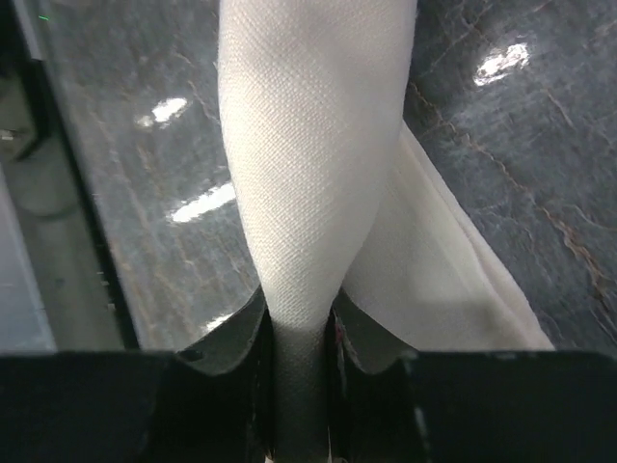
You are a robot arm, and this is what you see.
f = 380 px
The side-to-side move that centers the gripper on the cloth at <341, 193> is 0.01 m right.
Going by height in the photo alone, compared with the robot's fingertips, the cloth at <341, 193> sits higher.
